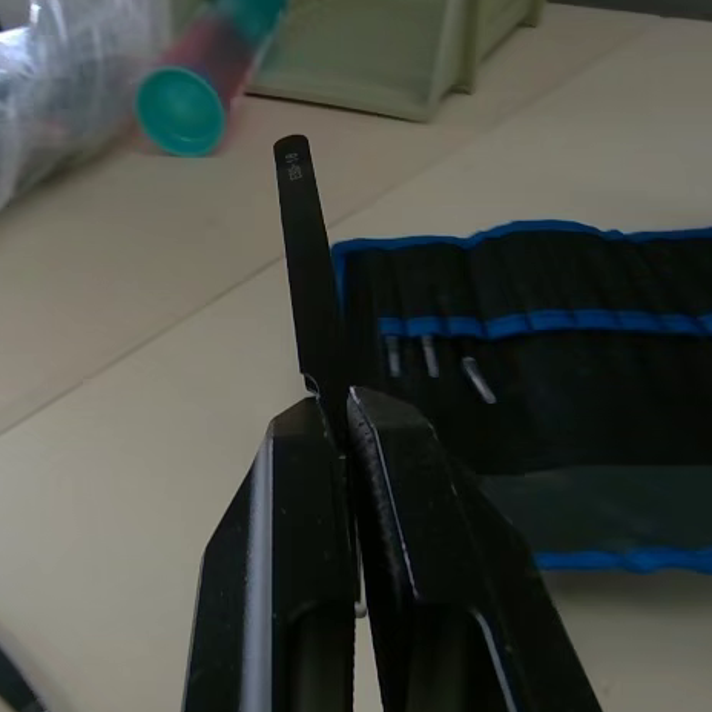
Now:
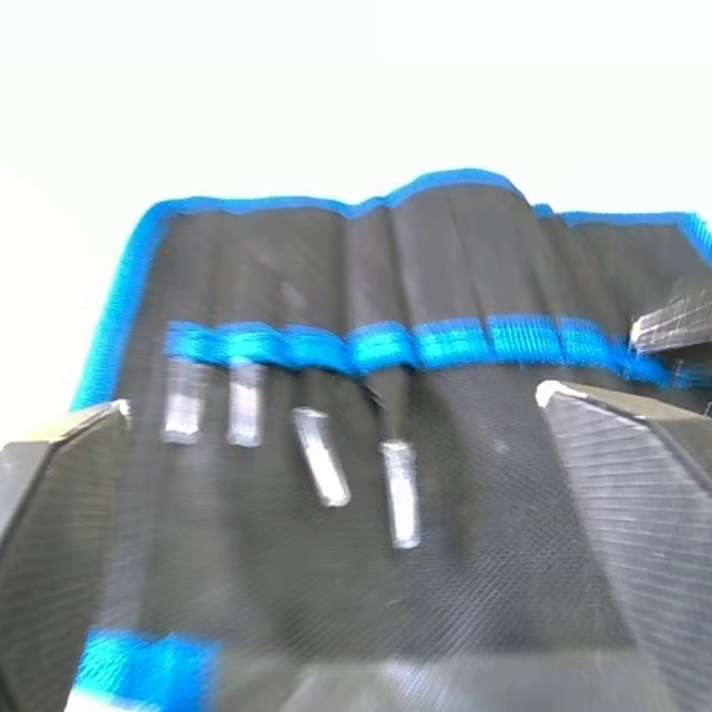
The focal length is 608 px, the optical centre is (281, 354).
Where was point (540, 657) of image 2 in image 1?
[612, 466]
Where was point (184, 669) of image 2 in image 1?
hidden
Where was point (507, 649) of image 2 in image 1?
[593, 464]
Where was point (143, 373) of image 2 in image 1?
[363, 342]
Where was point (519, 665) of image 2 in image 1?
[600, 469]
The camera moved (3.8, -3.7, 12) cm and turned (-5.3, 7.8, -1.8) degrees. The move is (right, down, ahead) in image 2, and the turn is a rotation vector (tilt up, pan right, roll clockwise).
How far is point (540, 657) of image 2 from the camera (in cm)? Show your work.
Match in image 1: (612, 466)
Lens distortion: small
With the camera's turn undone = (612, 466) rotated by (5.3, -7.8, 1.8) degrees = (506, 412)
Disparity in y = 412 - 657 = -245 px
Pixels from centre = 412 - 354 = 58 px
Depth = (focal length * move down - pixels from centre * move ahead) / disparity = (608 * (-3.7) - 58 * 12) / (-245) = (-2249.6 - 696) / (-245) = -2945.6 / (-245) = 12.0 cm
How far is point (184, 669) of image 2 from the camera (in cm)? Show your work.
Match in image 1: hidden, so can't triangulate
Estimated depth ~ 11.7 cm
